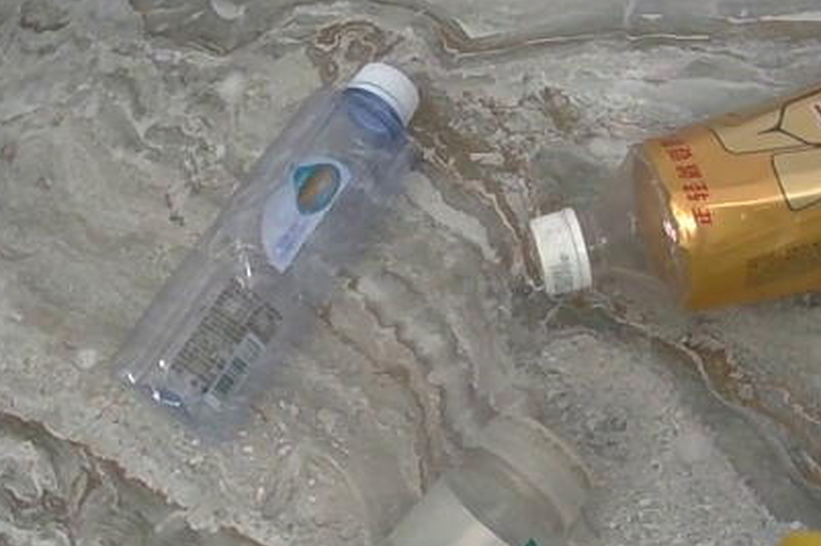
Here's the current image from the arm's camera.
- Do you know how wide the bottle at pixel (203, 348) is in m? No need to be exact.
- Around 0.06 metres across.
- The bottle at pixel (203, 348) is how far from the camera in m? No need to be exact.
- Looks like 0.30 metres.
